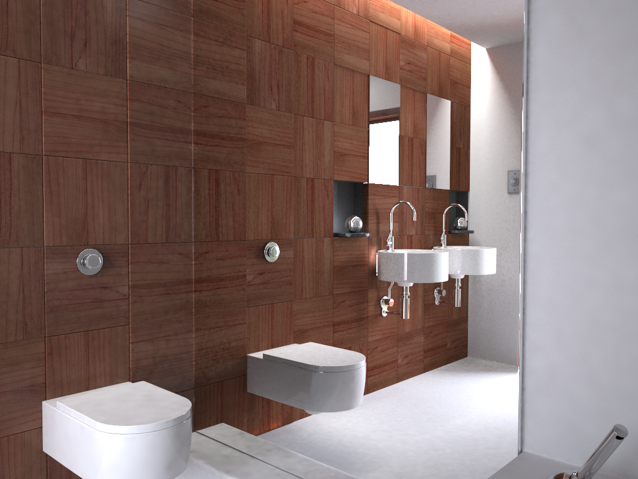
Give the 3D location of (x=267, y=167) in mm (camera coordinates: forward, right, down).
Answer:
(2046, -190, -266)

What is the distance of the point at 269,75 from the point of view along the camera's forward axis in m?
2.03

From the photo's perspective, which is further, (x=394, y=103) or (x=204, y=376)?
(x=204, y=376)

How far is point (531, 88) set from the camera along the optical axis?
1.40 meters

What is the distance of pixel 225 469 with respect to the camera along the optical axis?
6.72ft

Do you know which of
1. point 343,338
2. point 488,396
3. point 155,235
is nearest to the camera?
point 488,396

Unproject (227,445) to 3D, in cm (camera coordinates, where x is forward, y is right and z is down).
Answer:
(227, -38, 84)

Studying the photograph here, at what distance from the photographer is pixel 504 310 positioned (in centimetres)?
144

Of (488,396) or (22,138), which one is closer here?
(488,396)

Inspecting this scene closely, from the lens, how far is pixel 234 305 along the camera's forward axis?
2197 mm

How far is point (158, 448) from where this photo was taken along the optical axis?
1.67 metres

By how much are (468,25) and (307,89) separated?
23.9 inches

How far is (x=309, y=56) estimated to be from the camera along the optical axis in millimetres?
1888

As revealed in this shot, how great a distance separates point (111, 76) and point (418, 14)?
1188 mm

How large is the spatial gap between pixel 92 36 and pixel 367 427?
169 centimetres

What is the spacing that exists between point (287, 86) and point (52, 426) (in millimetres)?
1427

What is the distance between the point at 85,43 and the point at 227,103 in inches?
21.6

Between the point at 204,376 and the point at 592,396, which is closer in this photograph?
the point at 592,396

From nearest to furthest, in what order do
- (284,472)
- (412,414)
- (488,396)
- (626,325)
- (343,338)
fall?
1. (626,325)
2. (488,396)
3. (412,414)
4. (343,338)
5. (284,472)

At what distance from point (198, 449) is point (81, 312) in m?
0.72

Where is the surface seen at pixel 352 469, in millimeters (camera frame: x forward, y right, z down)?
(1803, 109, 749)

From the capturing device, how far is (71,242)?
1999mm

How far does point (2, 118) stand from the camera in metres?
1.83
